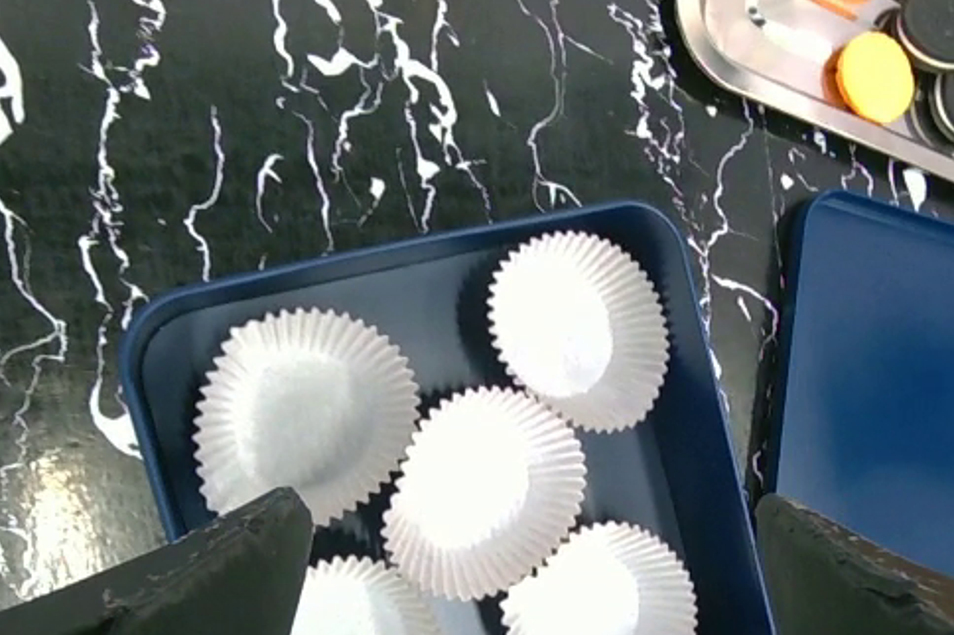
### Find which of the blue box at x=665, y=476 and the blue lid at x=931, y=330 is closer to the robot's fingertips.
blue box

### How far forward of the tool tip is the metal tray at x=761, y=28, along the tool axis in cm? No need to be exact.
28

### Is the gripper going to be short of the black cookie at x=945, y=28 even after moving 70 cm in the direction it points?
nope

### Can you confirm the black cookie at x=945, y=28 lies to the right of the end effector?
yep

